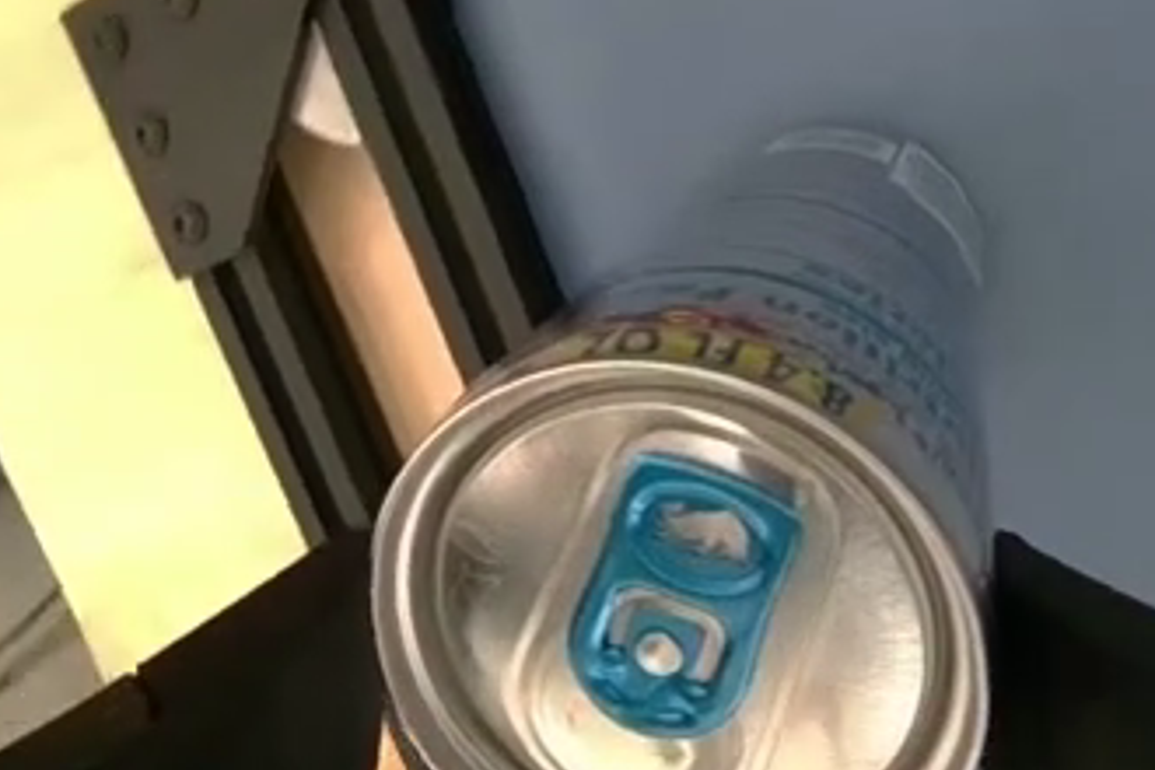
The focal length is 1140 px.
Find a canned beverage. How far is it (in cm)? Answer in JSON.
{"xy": [684, 533], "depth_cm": 9.1}
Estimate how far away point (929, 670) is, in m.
0.089
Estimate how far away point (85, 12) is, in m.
0.244
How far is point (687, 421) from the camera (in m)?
0.090
